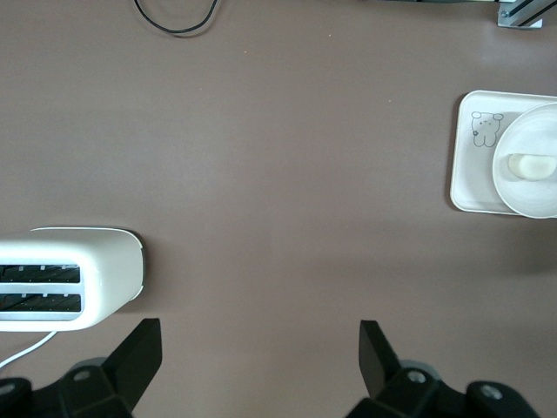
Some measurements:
camera depth of the point at (36, 100) = 60.2 centimeters
est. distance the point at (209, 22) to the point at (432, 162) = 48.1 centimeters
estimated depth of the point at (432, 162) = 62.5 centimeters
range to the point at (326, 379) = 64.4 centimeters
d(the point at (326, 379), the point at (350, 197)) = 35.1 centimeters
the point at (350, 197) distance from viewpoint = 62.5 centimeters
the point at (320, 373) depth = 64.3 centimeters
